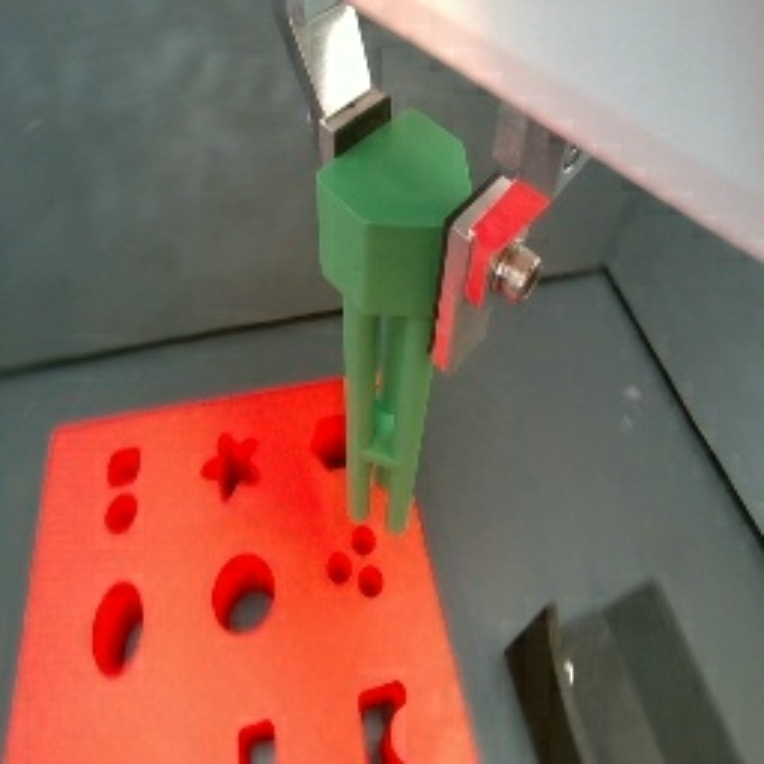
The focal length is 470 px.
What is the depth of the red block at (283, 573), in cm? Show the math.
Actual size: about 23.0 cm
Edges: (34, 573), (431, 573)
Apparent size = 431 - 34 = 397 px
Depth = focal length * actual size / apparent size = 470 * 23.0 / 397 = 27.2 cm
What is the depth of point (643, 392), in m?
0.434
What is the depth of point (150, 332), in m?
0.399
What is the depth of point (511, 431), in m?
0.400
